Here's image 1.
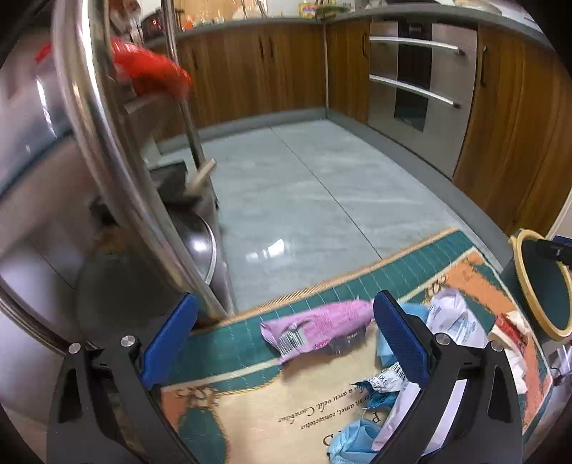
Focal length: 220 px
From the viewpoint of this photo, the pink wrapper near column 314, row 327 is 18.6 cm away.
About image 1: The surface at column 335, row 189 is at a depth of 80.8 cm.
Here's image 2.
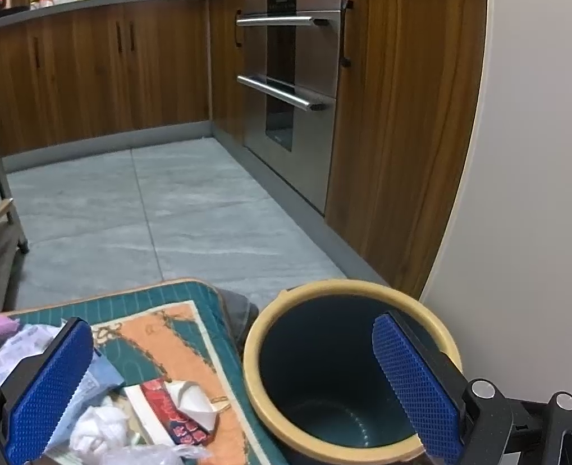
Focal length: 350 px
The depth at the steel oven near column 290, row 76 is 90.9 cm.
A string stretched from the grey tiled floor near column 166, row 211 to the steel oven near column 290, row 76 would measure 59.2 cm.
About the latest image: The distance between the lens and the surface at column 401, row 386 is 9.3 cm.
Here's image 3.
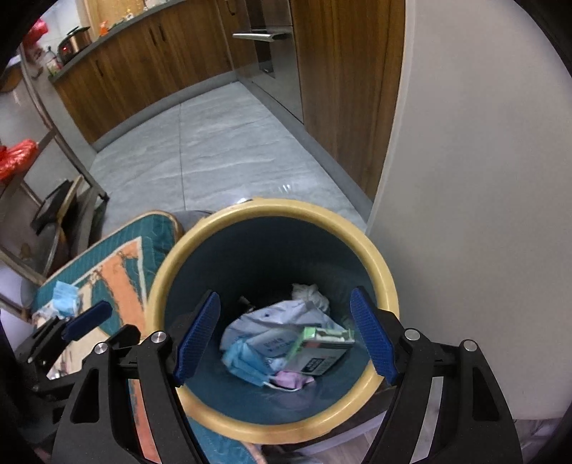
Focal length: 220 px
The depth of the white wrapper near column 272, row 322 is 27.4 cm.
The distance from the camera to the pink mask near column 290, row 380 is 29.7 cm.
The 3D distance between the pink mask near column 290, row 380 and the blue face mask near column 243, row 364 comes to 8.3 cm.
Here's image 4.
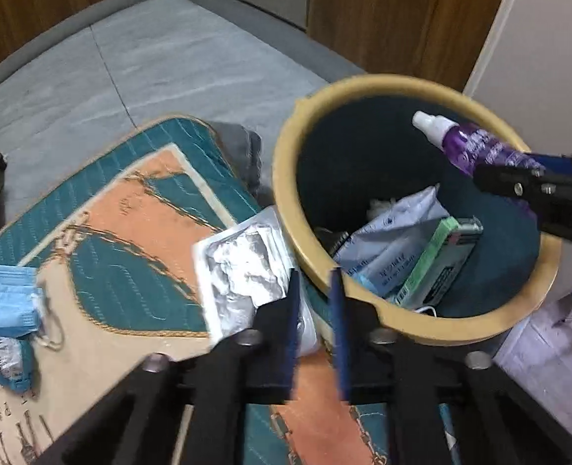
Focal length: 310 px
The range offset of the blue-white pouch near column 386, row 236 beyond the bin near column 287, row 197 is 10.7 cm.
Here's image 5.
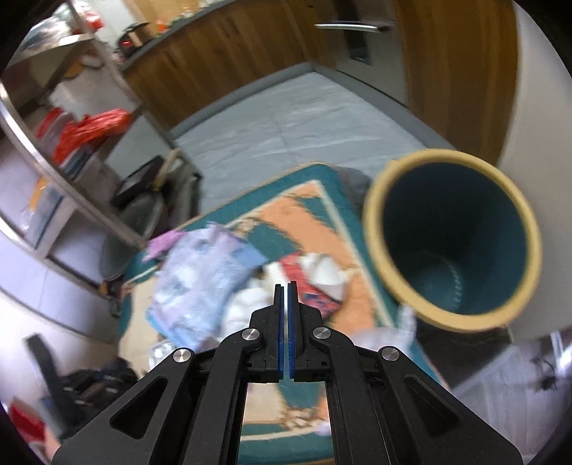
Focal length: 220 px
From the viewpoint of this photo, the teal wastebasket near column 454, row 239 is 35.0 cm away.
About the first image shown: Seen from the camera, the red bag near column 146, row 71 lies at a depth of 17.9 cm.
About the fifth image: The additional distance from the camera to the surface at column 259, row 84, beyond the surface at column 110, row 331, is 75.6 cm.
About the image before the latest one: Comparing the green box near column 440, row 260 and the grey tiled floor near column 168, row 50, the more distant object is the grey tiled floor.
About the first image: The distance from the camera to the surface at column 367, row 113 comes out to 99.7 cm.
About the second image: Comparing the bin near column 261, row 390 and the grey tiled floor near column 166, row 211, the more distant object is the grey tiled floor.
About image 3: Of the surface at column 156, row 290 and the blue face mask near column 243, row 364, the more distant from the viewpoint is the blue face mask near column 243, row 364.
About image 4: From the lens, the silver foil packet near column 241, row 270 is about 18.9 cm away.
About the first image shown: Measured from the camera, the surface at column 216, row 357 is 20.4 cm away.
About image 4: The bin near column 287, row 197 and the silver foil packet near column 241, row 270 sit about 5.6 cm from each other.
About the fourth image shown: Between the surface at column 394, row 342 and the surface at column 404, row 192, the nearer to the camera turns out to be the surface at column 394, row 342.
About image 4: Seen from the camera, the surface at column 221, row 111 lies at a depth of 62.5 cm.
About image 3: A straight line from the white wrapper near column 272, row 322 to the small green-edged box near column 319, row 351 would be 7.5 cm long.
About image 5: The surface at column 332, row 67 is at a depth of 94.3 cm.
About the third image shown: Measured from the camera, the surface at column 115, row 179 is 83.5 cm away.
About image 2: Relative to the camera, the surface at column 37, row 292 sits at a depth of 72.1 cm.
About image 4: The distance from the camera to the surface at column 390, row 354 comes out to 7.2 cm.
